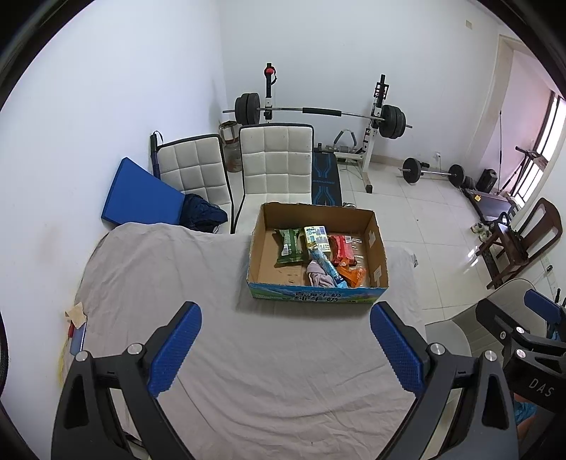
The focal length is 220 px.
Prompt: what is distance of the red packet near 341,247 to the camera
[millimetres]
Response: 607

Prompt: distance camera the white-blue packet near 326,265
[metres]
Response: 0.550

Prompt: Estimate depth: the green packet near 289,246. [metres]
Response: 0.595

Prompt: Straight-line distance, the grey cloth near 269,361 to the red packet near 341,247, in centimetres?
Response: 36.7

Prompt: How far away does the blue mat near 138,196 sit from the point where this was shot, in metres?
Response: 0.748

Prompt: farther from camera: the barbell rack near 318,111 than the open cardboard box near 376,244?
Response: yes

